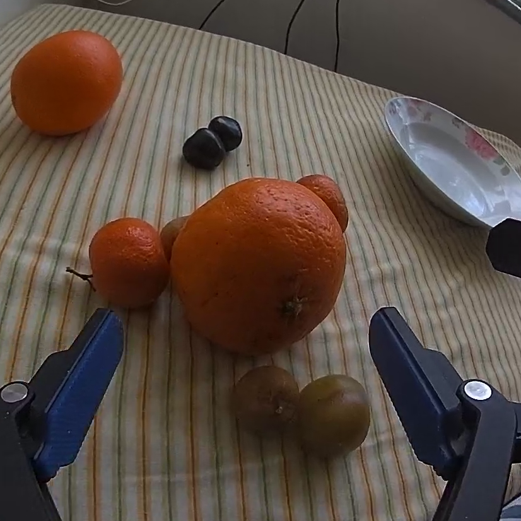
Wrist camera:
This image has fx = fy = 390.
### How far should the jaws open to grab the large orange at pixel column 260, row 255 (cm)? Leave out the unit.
6.8

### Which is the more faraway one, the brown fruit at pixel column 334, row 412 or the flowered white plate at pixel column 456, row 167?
flowered white plate

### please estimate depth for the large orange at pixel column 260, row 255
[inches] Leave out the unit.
5.2

